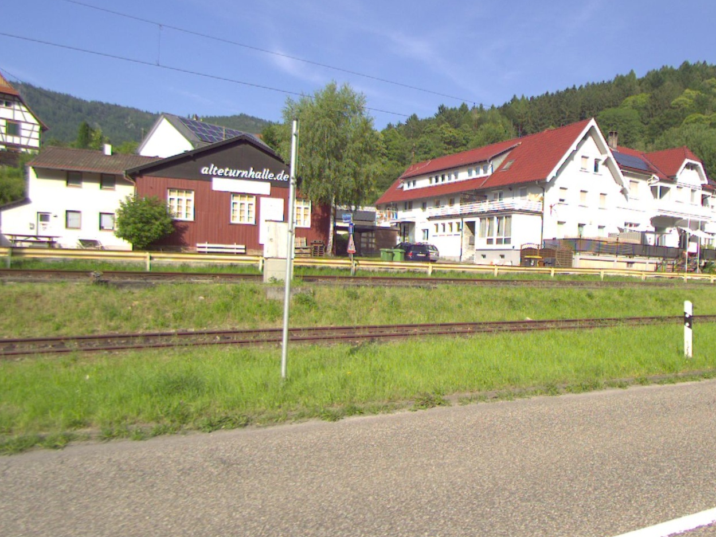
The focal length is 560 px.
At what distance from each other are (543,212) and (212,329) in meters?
35.6

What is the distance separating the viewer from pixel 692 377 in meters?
8.44

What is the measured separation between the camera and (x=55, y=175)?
40803 mm

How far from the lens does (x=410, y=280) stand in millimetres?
17688

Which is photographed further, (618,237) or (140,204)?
(618,237)

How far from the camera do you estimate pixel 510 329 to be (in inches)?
510

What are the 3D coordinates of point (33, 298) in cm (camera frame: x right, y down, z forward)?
(-656, 59, 1243)

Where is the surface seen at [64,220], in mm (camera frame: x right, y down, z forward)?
(-19706, -3075, 41163)

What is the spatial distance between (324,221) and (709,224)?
40255mm

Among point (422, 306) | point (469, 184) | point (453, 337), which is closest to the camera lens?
point (453, 337)

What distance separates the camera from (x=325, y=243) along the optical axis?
3700cm

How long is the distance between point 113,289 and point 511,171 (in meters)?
38.0

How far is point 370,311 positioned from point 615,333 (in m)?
6.18

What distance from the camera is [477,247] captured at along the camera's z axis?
45.2 meters

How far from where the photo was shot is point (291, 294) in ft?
48.5

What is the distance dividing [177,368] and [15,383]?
186 centimetres

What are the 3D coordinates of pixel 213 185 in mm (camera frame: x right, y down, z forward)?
(-9397, -5255, 38887)

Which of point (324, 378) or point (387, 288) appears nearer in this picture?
point (324, 378)

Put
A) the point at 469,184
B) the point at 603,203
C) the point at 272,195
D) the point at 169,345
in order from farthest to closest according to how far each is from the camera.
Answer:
the point at 469,184 → the point at 603,203 → the point at 272,195 → the point at 169,345

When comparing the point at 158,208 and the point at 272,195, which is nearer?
the point at 158,208

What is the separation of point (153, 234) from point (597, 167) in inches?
1343

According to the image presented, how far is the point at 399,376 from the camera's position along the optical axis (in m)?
7.26

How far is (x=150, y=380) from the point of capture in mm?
6664
